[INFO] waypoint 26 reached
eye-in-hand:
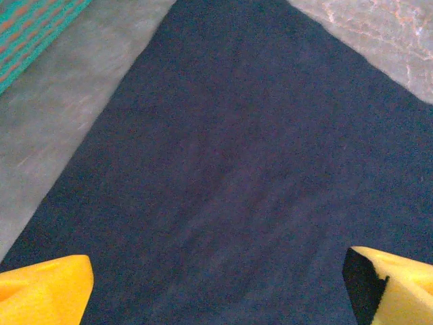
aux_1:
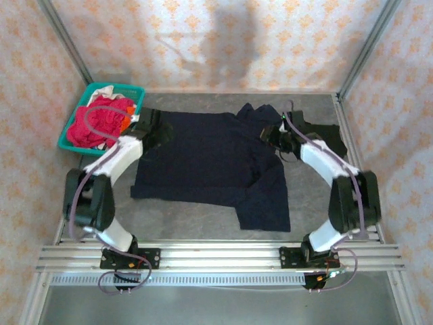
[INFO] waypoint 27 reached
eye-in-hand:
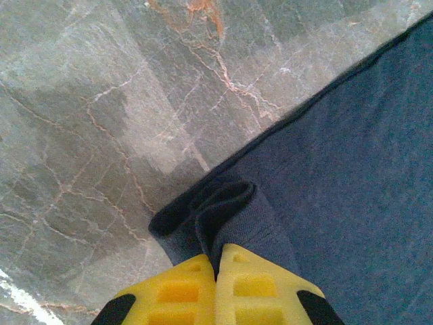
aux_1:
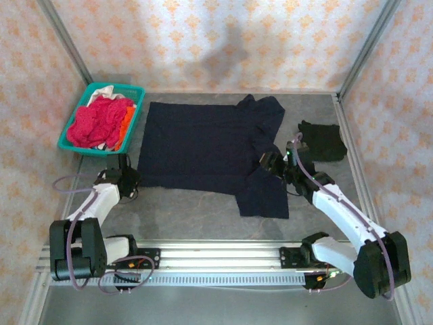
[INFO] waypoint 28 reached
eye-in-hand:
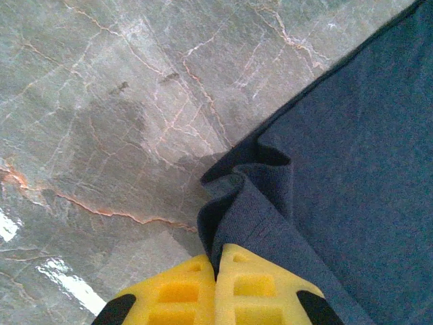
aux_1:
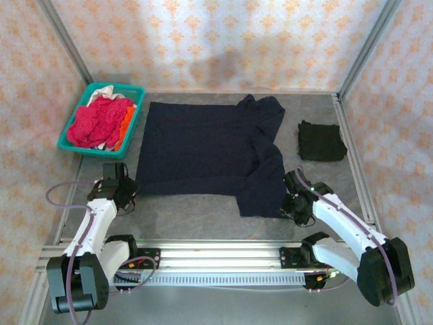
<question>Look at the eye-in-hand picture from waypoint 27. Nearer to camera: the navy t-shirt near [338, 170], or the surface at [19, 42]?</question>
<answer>surface at [19, 42]</answer>
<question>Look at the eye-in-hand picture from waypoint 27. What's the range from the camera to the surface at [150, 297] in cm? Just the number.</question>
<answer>6.3</answer>
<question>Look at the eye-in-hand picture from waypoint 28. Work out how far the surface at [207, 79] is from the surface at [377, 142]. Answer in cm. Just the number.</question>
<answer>12.3</answer>
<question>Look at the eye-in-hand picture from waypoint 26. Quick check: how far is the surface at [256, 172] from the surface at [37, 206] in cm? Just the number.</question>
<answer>16.2</answer>
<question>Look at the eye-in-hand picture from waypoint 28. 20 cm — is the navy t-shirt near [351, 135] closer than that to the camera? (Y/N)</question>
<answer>Y.</answer>
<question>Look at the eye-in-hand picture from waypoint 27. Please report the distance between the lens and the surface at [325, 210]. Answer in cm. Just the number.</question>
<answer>15.8</answer>
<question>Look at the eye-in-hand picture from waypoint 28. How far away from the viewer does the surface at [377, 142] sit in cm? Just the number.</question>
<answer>17.5</answer>
